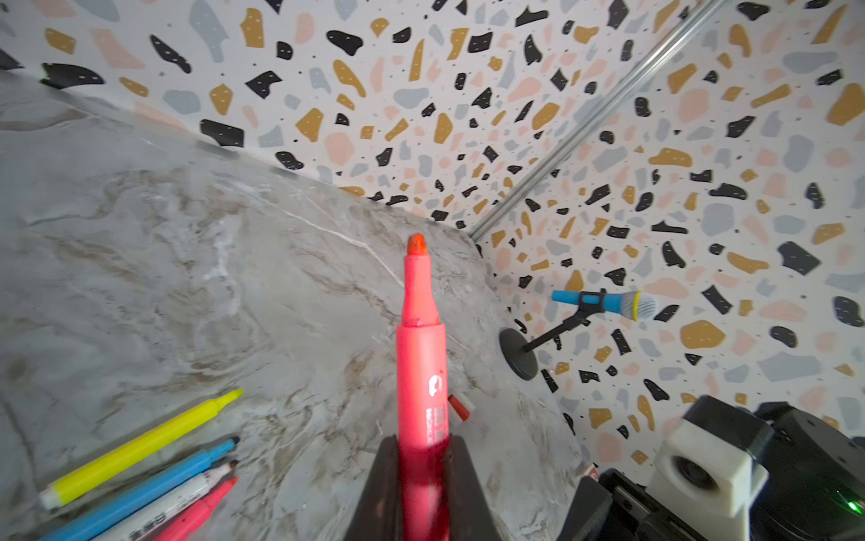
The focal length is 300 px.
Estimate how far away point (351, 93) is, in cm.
48.6
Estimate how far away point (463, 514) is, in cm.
6.4
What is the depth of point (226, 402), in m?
0.273
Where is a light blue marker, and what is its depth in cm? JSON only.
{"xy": [124, 504], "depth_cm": 20.0}
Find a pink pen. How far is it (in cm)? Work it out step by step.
Pixel: (421, 339)
Opposite edges: (397, 388), (446, 387)
Size in pixels = sqrt((446 - 397)^2 + (388 - 387)^2) = 49 px
Physical size ≈ 1.5 cm
Distance from the camera = focal length * physical size / size in pixels = 300 * 1.5 / 49 = 9.2 cm
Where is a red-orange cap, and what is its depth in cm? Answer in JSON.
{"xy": [416, 243], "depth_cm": 8.8}
